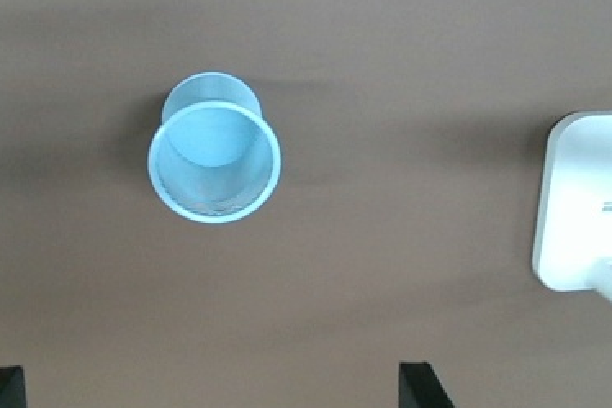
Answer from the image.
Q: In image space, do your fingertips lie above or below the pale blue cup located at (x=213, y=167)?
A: Below
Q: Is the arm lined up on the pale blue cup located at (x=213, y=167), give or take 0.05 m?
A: Yes
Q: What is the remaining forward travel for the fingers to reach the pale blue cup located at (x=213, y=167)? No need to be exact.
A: Approximately 37 cm
